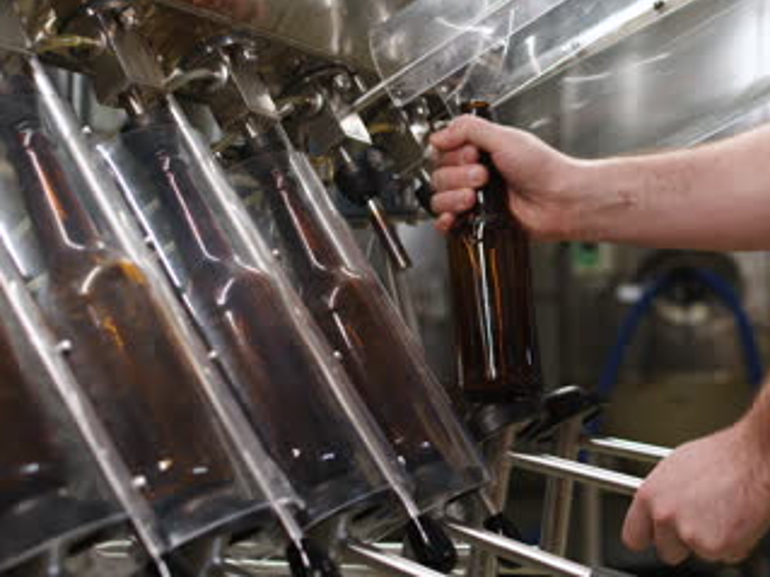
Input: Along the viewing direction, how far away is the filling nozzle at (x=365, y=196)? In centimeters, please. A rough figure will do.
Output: Its depth is about 146 centimeters.
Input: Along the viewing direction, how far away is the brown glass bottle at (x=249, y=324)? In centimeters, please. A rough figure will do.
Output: Its depth is about 125 centimeters.
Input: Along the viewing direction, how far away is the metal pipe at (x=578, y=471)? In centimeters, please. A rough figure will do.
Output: Its depth is about 143 centimeters.
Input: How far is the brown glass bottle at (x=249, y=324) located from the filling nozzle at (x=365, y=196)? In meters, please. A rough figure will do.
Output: ~0.24 meters
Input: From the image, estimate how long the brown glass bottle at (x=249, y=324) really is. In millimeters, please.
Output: I'd say 283 millimeters.
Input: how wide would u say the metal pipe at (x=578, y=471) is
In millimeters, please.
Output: Close to 14 millimeters.
